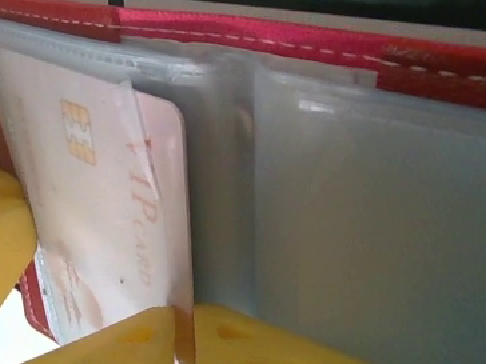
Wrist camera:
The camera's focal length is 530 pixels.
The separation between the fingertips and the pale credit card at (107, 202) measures 3 cm.
